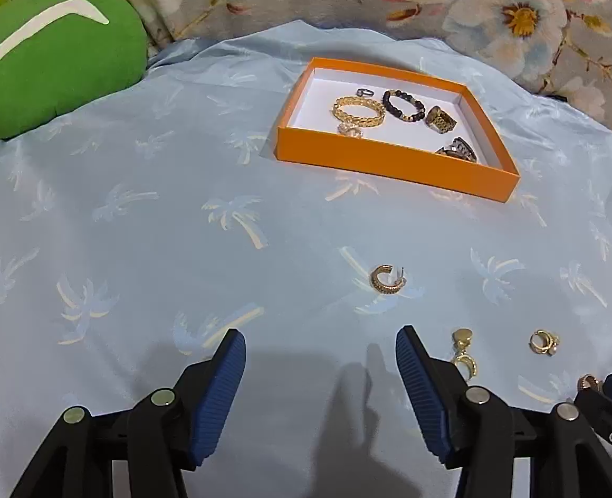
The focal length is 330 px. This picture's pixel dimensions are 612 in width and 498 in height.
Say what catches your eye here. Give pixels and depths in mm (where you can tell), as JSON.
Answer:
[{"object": "drop earring", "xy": [461, 355], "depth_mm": 145}, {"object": "green cushion", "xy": [45, 64]}, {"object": "hoop", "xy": [388, 279]}, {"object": "orange tray", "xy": [393, 162], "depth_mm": 241}]

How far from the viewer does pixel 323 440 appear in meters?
0.12

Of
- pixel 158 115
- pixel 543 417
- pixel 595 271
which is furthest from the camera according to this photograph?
pixel 158 115

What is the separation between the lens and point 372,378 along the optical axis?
0.14 metres

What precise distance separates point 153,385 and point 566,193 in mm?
411

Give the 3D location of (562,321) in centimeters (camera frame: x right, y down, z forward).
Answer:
(16.9, 4.9, 16.2)

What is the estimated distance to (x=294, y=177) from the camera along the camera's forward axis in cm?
24.2

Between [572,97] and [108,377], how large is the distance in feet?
2.50

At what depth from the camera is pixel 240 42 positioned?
0.41 m

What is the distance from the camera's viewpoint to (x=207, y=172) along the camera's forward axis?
0.24 metres

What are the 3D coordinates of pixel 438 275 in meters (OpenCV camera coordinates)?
(0.080, 0.016, 0.184)

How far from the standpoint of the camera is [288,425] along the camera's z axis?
0.392ft

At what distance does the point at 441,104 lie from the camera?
36.7 centimetres

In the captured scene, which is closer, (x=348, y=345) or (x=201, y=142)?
(x=348, y=345)

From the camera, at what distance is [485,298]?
17.3 cm

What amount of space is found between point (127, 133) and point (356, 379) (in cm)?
29.9

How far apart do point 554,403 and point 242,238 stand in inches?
8.16

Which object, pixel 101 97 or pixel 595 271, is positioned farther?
pixel 101 97
